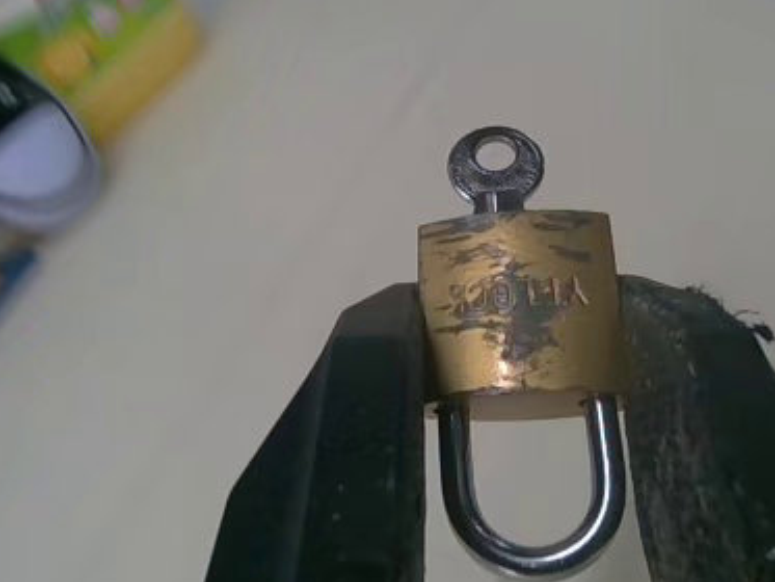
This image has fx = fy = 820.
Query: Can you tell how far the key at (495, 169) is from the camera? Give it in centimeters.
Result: 10 cm, roughly.
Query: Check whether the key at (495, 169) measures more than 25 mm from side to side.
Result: no
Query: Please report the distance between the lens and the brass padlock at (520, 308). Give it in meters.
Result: The camera is 0.09 m from the brass padlock at (520, 308).
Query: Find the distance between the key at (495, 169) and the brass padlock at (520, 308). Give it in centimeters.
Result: Around 2 cm, point to point.
